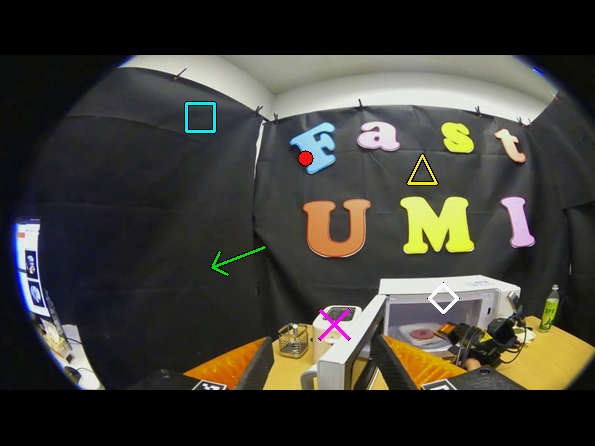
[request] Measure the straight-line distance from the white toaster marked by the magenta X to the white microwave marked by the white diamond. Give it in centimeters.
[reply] 27.0
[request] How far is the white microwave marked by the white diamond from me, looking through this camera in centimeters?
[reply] 35.1
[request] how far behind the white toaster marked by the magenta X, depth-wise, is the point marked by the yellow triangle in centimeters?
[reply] 39.2
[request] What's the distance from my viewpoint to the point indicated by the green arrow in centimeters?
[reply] 80.2
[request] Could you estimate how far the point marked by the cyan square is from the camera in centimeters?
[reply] 83.9
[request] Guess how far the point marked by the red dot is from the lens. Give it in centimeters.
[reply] 105.1
